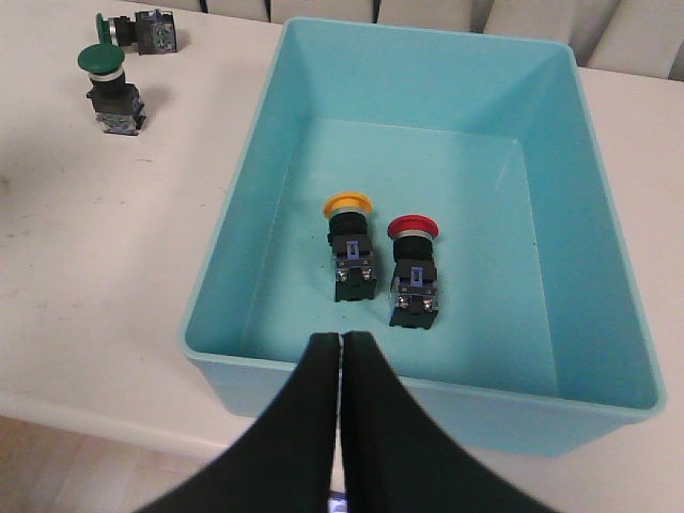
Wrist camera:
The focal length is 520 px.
Report the depth value at the light blue box at (268, 159).
=> 15.9 in
Quick check: how far is the surface at (65, 374) from the red button at (412, 258)?
=> 9.7 in
Looking at this photo, what's the depth of the yellow button at (348, 229)?
=> 15.1 in
